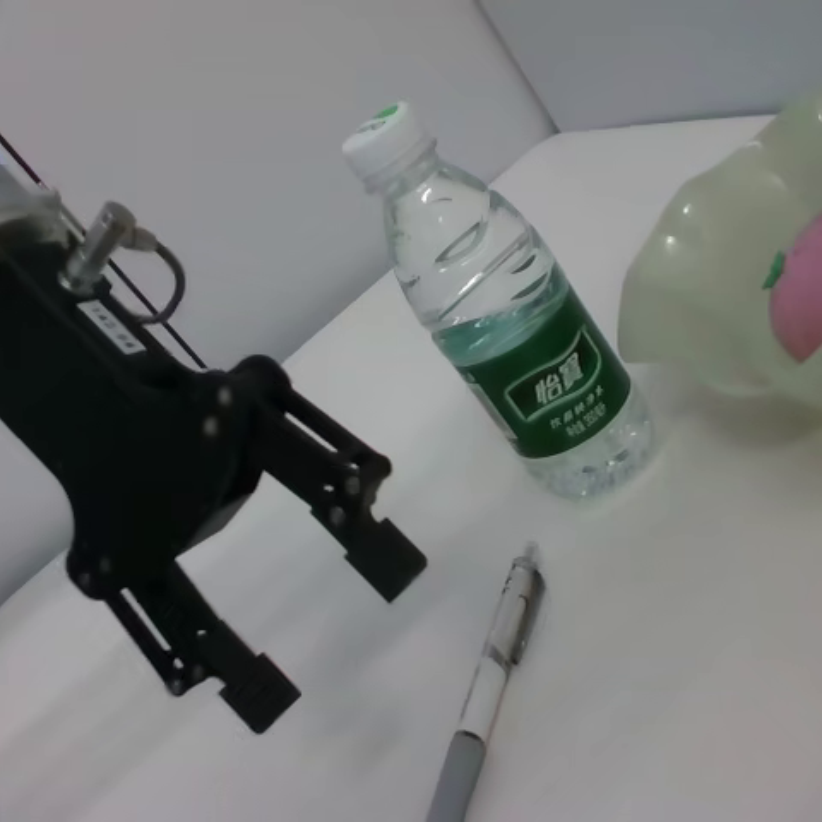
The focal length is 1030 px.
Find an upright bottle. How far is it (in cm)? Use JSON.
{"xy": [521, 343], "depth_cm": 40.4}
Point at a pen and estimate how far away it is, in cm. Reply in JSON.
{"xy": [490, 685], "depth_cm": 38.3}
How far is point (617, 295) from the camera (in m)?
0.58
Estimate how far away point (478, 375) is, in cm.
41.7
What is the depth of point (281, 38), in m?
0.78
